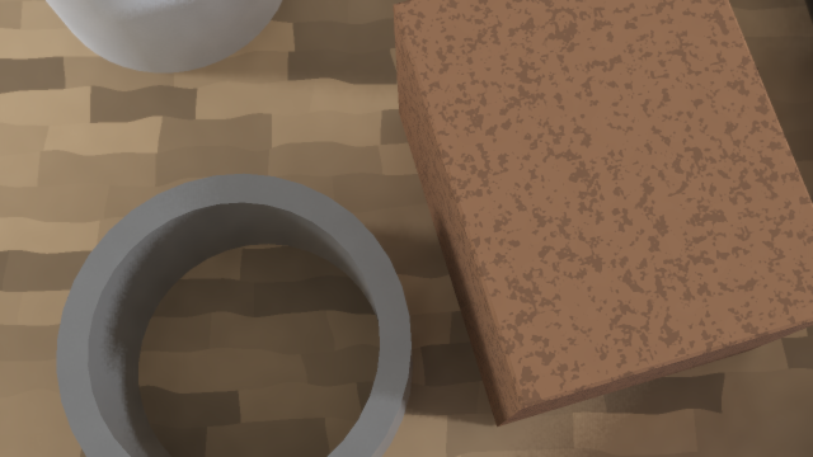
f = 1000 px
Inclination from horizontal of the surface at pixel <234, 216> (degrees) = 90
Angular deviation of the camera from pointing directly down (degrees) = 14
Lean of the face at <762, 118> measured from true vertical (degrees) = 90
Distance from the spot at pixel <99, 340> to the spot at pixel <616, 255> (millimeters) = 138
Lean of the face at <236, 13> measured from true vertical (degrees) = 1
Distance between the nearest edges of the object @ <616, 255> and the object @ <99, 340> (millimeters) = 17
